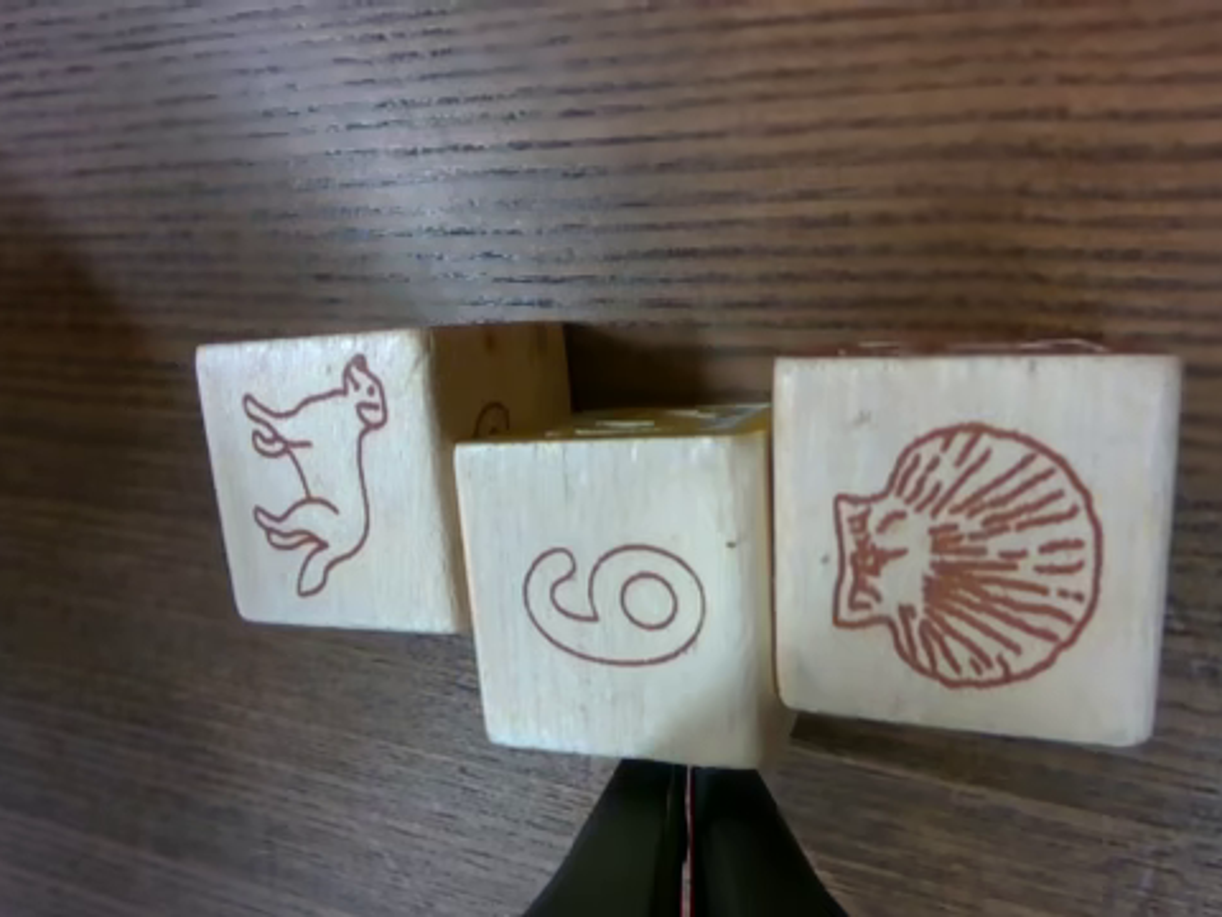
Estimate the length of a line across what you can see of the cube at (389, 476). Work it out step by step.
Real span ≈ 3.0 cm
Opposite edges: (378, 331), (402, 631)
Apparent span = √((402 - 378)² + (631 - 331)²) = 301 px
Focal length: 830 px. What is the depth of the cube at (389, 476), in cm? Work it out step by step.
Depth = focal length · real span / apparent span = 830 · 3.0 / 301 = 8.3 cm
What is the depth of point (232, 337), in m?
0.120
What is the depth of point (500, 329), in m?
0.088
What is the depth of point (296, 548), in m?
0.084
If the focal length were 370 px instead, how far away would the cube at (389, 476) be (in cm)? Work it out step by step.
Depth = focal length · real span / apparent span = 370 · 3.0 / 301 = 3.7 cm
